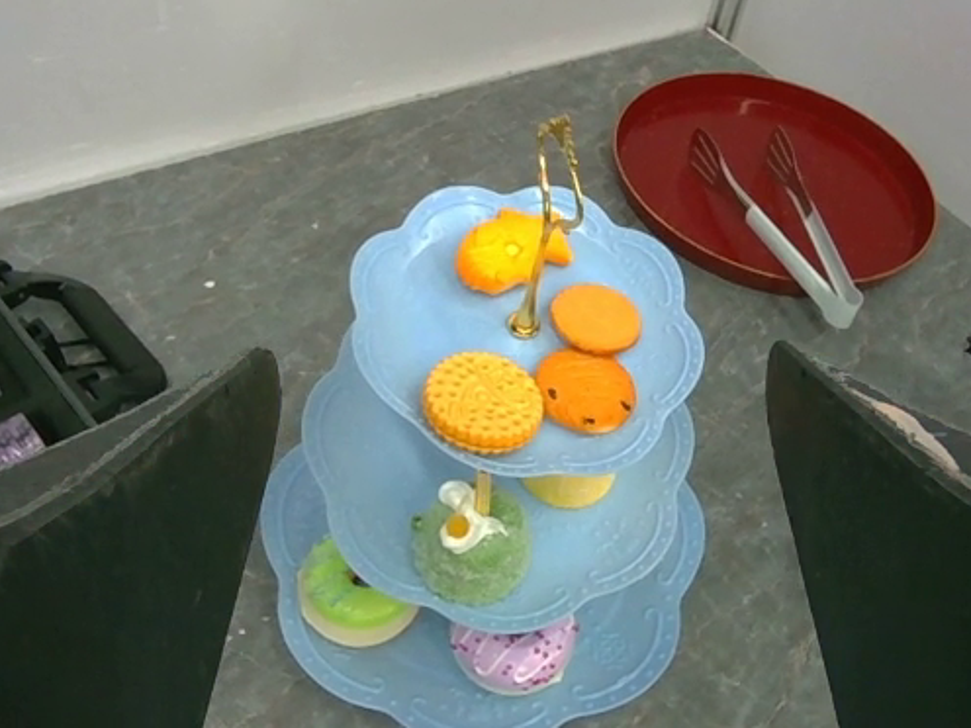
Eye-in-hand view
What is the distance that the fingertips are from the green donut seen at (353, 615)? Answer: 35.0 centimetres
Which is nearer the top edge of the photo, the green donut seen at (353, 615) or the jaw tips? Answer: the jaw tips
